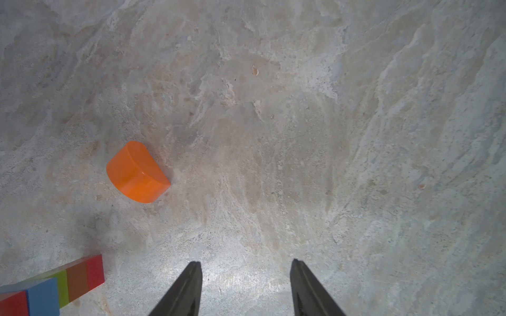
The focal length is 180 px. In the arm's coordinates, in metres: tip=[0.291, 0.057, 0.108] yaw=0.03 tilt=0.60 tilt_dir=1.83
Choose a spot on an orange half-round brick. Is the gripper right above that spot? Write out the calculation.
Orange half-round brick: at (136, 174)
Spot straight below the gripper: (260, 229)
Error right in the picture ≈ -0.122 m
Error up in the picture ≈ 0.053 m
Picture right, in the arm's axes = (cos(yaw), sin(yaw)) = (cos(0.03), sin(0.03)) = (1.000, 0.030)
Picture up, in the arm's axes = (-sin(yaw), cos(yaw)) = (-0.030, 1.000)
Move = error right × picture right + error up × picture up = -0.122 × (1.000, 0.030) + 0.053 × (-0.030, 1.000) = (-0.124, 0.049) m
New position = tip + move = (0.291, 0.057) + (-0.124, 0.049) = (0.167, 0.106) m
Length of the move = √((-0.124)² + 0.049²) = 0.133 m
Lined up (within 0.02 m)? 0.133 ≥ 0.02, so no
